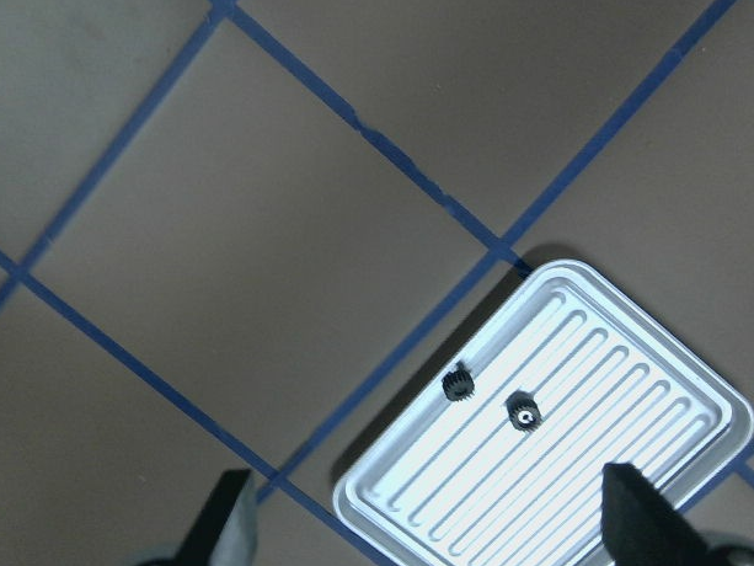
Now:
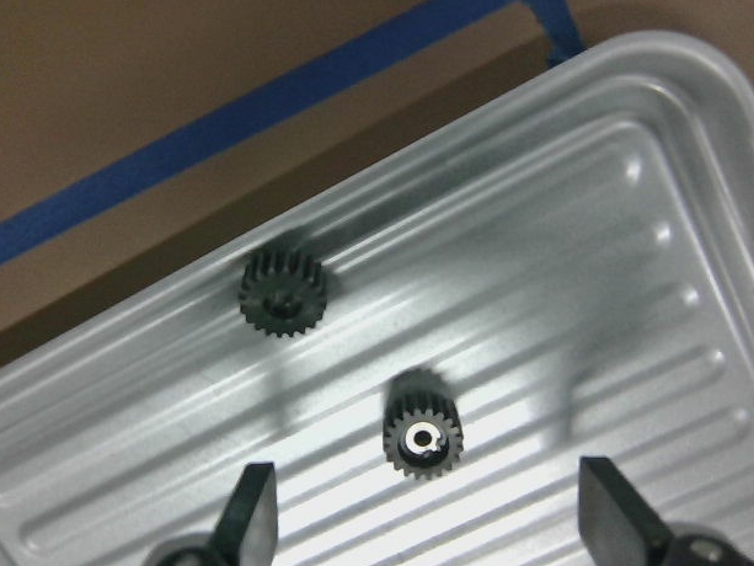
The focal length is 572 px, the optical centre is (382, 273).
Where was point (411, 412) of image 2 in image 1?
[517, 409]
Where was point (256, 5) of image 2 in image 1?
[412, 293]
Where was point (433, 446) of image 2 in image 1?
[530, 418]
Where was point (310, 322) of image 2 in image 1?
[471, 392]
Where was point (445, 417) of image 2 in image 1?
[530, 407]
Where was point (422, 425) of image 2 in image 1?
[523, 412]
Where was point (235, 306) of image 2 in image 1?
[444, 398]
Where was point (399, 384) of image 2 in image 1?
[510, 400]
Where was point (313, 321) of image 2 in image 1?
[471, 391]
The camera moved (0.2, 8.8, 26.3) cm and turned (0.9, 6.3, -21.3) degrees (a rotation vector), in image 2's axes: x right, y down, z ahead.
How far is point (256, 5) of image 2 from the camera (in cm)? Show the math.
In image 1: (412, 293)
Lens distortion: small
With the camera's turn undone = (412, 293) rotated by (-0.9, -6.3, 21.3) degrees = (339, 300)
Shift in y = 300 - 5 = 295 px
Pixels from centre = 300 - 273 = 27 px
Depth = (focal length × move down - pixels from centre × move ahead) / shift = (572 × 8.8 - 27 × 26.3) / 295 = (5033.6 - 710.1) / 295 = 4323.5 / 295 = 14.7 cm
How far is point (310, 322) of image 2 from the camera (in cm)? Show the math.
In image 1: (471, 392)
Lens distortion: small
With the camera's turn undone = (471, 392) rotated by (-0.9, -6.3, 21.3) degrees = (358, 413)
Shift in y = 413 - 322 = 91 px
Pixels from centre = 413 - 273 = 140 px
Depth = (focal length × move down - pixels from centre × move ahead) / shift = (572 × 8.8 - 140 × 26.3) / 91 = (5033.6 - 3682) / 91 = 1351.6 / 91 = 14.9 cm
